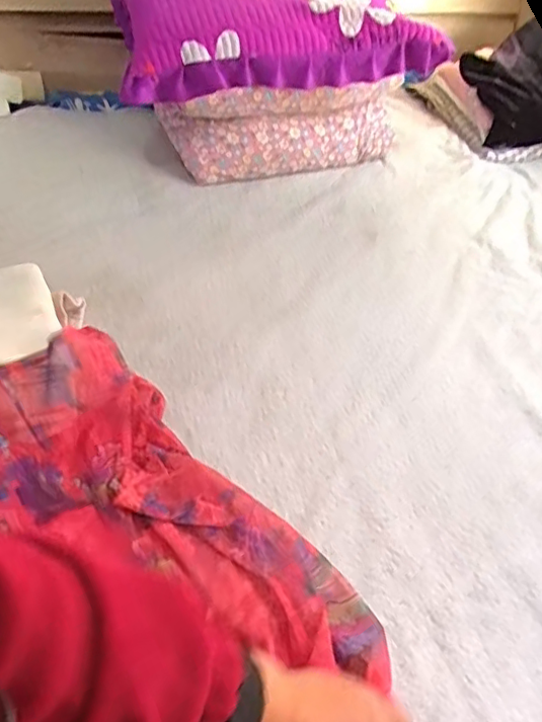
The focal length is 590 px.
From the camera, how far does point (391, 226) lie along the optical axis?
1.125 meters

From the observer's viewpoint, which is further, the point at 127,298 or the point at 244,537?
the point at 127,298

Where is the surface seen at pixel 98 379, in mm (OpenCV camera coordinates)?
(-223, 24, 772)

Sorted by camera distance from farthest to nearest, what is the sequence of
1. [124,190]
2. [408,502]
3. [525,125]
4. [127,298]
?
[525,125], [124,190], [127,298], [408,502]

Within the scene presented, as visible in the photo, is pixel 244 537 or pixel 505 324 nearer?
pixel 244 537

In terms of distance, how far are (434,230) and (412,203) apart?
8.7cm

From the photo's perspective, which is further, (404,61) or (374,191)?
(374,191)

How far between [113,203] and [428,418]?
679 mm

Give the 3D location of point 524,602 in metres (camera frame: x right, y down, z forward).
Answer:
(0.288, 0.274, 0.669)

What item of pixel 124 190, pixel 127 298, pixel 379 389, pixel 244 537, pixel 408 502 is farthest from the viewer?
pixel 124 190

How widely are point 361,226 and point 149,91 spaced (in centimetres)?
45.7

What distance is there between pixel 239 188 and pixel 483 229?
0.483 meters

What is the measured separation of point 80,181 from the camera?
1062 millimetres

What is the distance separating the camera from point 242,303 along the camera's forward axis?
95.3 centimetres

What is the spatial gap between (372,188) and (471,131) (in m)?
0.338

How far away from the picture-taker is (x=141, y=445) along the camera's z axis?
743 millimetres

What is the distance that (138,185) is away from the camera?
109.9cm

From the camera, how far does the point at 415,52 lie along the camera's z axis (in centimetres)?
105.7

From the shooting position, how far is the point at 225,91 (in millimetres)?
1036

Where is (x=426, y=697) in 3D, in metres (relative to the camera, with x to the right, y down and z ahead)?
(0.155, 0.335, 0.591)

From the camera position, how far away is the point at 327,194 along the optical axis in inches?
46.75

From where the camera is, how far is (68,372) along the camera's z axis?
0.745m

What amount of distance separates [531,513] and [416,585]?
0.634 feet
